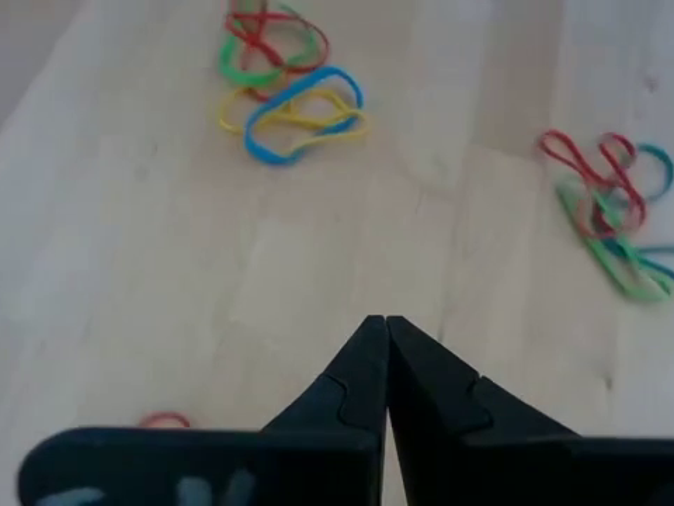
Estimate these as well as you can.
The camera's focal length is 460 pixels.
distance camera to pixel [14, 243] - 205 mm.
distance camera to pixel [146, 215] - 218 mm.
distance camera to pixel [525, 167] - 260 mm.
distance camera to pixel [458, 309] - 224 mm.
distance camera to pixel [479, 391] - 68 mm.
